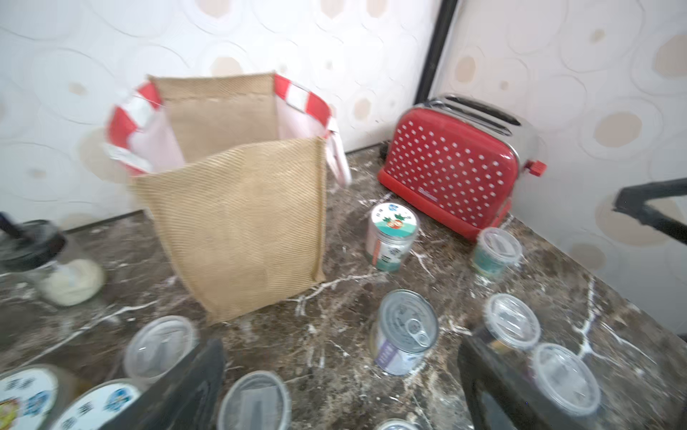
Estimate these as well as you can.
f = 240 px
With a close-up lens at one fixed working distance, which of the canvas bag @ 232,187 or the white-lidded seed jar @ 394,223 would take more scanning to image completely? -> the canvas bag
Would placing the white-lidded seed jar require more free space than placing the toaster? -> no
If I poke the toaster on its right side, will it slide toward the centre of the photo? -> yes
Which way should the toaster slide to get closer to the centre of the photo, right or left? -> left
